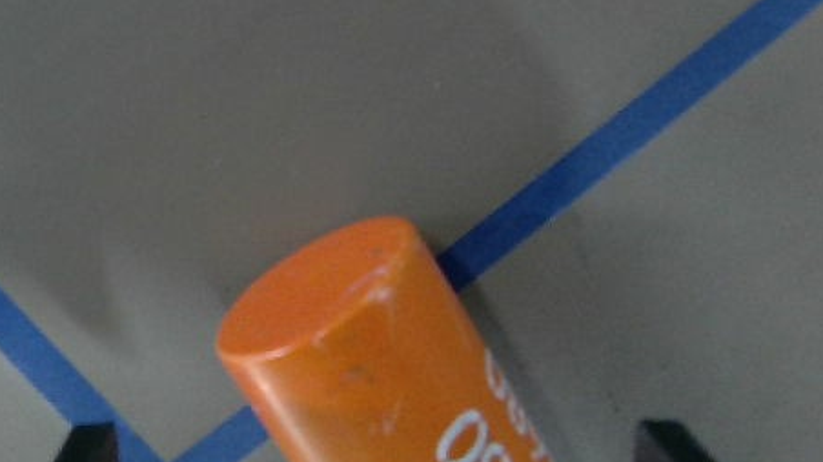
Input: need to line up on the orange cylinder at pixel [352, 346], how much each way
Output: 0.6 centimetres left and 2.2 centimetres up.
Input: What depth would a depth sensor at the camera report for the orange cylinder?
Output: 14.4 centimetres, roughly.
